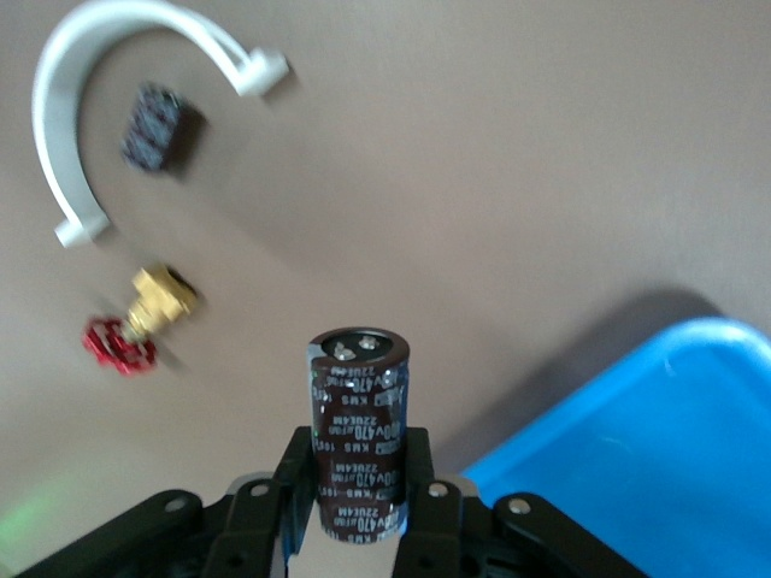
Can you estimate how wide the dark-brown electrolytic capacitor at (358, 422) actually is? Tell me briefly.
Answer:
Somewhere near 2.7cm.
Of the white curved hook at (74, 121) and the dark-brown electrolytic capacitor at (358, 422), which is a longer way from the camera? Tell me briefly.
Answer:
the white curved hook
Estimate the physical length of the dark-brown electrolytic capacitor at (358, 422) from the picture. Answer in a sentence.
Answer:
That's around 6.5cm.
